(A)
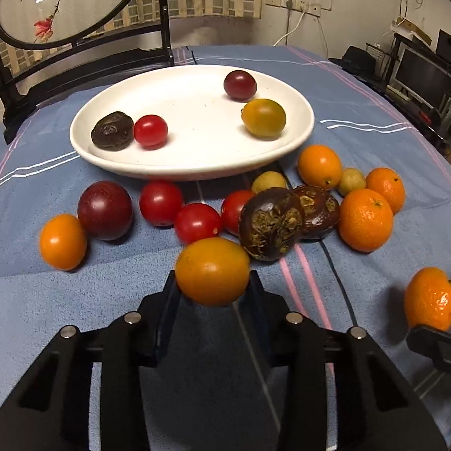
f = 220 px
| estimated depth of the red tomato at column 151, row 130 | 0.17 m. |
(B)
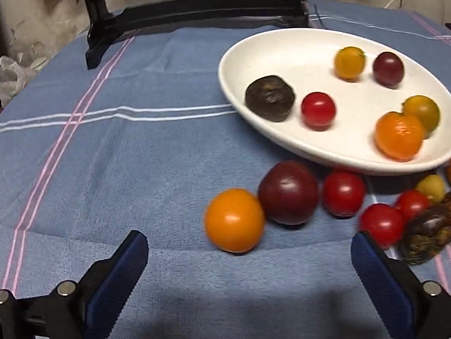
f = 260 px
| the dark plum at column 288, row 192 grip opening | 0.04 m. |
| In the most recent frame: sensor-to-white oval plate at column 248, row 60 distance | 0.28 m. |
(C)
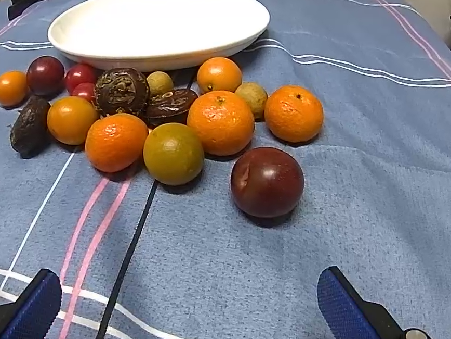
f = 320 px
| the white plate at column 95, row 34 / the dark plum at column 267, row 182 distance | 0.31 m. |
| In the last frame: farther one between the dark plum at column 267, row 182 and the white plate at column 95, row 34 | The white plate. |
